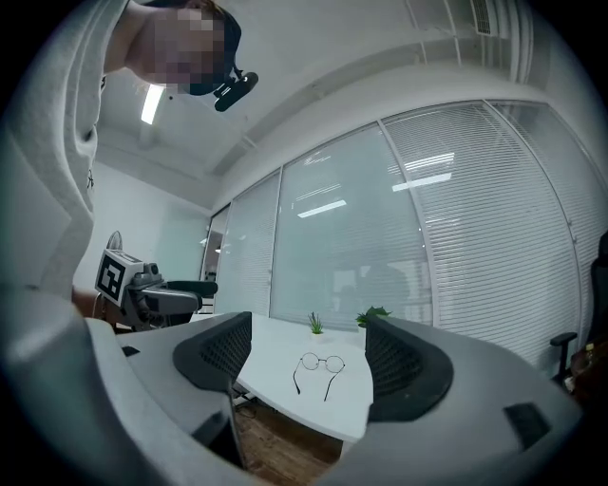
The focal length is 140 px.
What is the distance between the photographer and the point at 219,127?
1.844m

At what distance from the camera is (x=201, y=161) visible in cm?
242.7

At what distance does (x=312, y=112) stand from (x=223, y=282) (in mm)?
2510

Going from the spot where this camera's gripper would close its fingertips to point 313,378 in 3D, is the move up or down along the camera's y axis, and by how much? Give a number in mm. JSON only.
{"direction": "down", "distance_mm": 303}

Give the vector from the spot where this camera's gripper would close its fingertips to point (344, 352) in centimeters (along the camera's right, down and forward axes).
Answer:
(15.2, 34.9, 34.7)

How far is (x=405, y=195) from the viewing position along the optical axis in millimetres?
717

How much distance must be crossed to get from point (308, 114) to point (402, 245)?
6.784 ft

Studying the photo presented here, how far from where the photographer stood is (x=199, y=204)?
8.060ft

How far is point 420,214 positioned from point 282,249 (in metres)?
0.978

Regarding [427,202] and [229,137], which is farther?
[229,137]

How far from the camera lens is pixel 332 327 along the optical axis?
2.557 feet

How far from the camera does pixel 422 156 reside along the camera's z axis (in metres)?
0.683

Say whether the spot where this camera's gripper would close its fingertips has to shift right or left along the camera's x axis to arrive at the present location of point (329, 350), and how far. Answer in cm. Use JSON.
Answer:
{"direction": "right", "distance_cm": 9.8}

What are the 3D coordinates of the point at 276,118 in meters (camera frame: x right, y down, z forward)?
(-0.461, -2.052, 1.846)

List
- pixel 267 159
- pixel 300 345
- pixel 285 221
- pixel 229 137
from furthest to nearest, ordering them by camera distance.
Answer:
pixel 229 137 → pixel 267 159 → pixel 285 221 → pixel 300 345

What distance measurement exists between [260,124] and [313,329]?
112.55 inches

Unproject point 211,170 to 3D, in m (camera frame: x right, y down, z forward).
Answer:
(-2.058, -1.639, 2.602)

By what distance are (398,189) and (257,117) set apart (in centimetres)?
223.4

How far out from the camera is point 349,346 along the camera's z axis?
50.0 centimetres

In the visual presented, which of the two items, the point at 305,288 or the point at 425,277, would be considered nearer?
the point at 425,277

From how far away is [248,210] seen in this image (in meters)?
1.681

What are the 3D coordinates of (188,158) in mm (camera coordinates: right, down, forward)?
(-2500, -1847, 2287)

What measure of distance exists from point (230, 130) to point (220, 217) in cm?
156.9

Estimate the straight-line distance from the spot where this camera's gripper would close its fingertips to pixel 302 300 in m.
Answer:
0.895

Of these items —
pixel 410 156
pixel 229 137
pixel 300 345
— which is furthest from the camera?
pixel 229 137

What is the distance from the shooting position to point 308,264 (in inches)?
38.89

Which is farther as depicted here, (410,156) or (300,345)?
(410,156)
